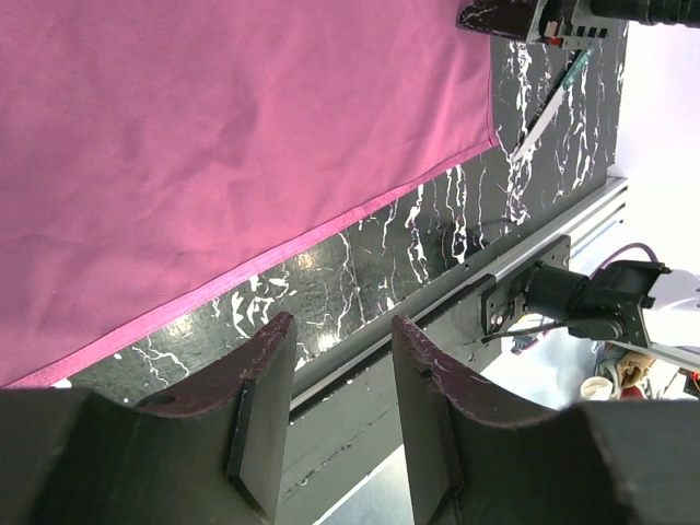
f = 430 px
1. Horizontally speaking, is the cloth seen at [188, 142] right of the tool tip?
nope
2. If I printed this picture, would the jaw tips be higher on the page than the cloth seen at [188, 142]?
nope
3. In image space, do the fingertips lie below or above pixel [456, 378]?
above
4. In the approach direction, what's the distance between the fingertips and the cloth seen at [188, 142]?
0.13 m
